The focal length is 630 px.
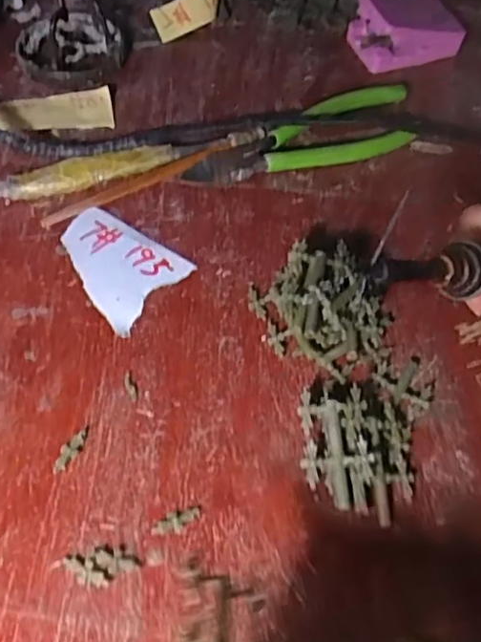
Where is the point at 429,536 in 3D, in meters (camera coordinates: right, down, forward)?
(0.081, 0.092, 0.269)

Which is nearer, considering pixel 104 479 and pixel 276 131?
pixel 104 479

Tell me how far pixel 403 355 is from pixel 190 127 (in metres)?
0.188

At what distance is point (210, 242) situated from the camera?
345 millimetres

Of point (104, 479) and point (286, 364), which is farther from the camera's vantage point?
point (286, 364)

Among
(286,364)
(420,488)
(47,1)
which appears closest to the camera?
(420,488)

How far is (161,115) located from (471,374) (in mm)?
245

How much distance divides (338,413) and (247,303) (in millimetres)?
82

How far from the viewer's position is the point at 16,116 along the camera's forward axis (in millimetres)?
380

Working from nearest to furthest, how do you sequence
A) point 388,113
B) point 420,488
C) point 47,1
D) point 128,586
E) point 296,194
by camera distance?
point 128,586 < point 420,488 < point 296,194 < point 388,113 < point 47,1

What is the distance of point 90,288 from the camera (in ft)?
1.052

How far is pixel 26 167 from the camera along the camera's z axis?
1.191ft

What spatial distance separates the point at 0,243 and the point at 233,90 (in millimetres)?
187

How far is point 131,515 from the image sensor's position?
0.262 metres

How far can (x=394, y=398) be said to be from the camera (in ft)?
0.963

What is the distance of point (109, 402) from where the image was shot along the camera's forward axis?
288 mm

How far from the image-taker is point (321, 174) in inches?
14.84

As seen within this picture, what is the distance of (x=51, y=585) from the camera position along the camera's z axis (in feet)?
0.807

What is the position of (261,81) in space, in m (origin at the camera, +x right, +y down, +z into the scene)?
(0.015, -0.163, 0.424)

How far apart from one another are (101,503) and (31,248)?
14.6 centimetres

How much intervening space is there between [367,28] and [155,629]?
40.1 centimetres

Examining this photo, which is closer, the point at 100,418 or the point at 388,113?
the point at 100,418

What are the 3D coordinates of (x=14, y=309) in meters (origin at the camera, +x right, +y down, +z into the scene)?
(-0.113, -0.006, 0.314)
